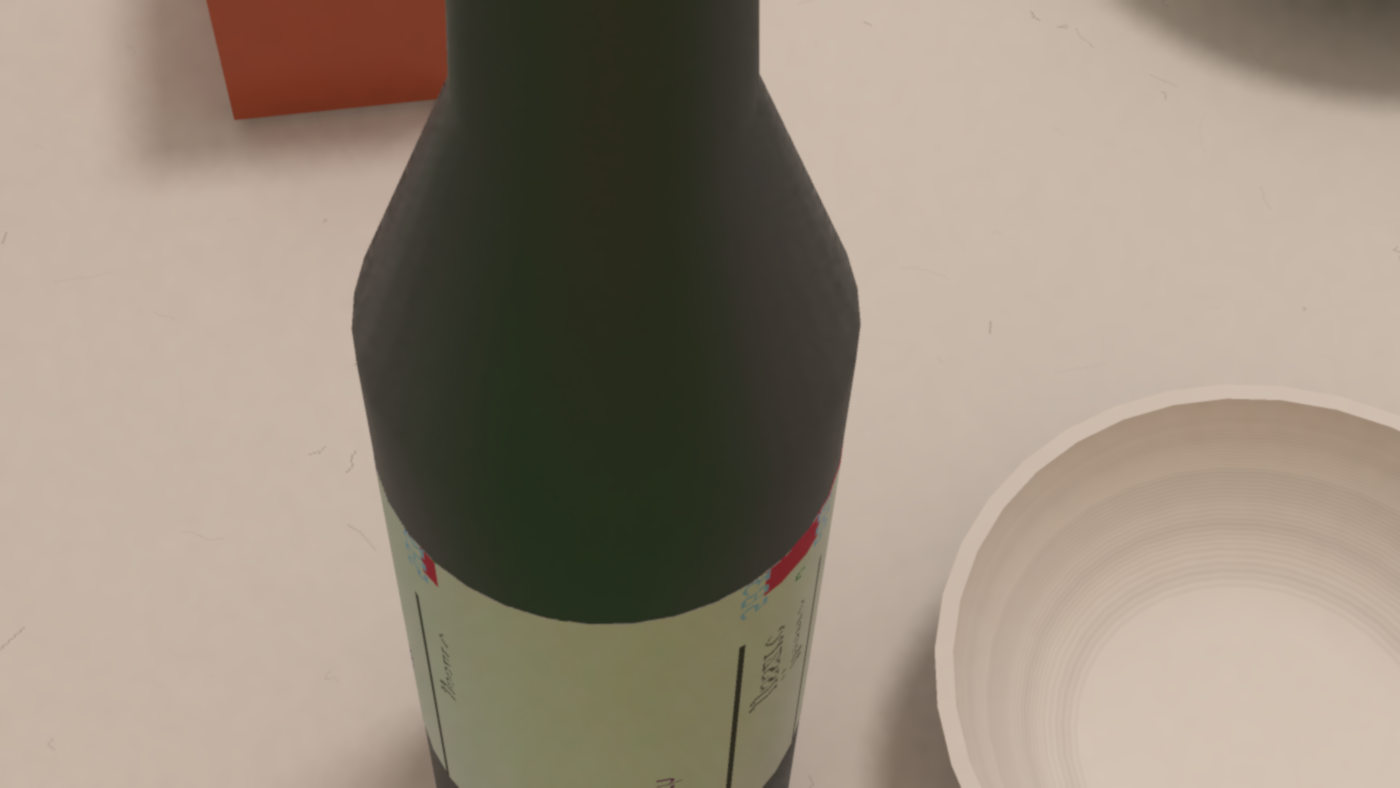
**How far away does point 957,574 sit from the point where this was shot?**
36.3cm

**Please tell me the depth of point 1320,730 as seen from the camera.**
37.6cm

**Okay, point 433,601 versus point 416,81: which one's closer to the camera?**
Point 433,601

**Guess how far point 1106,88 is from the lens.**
46.0cm

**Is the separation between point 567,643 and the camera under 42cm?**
Yes

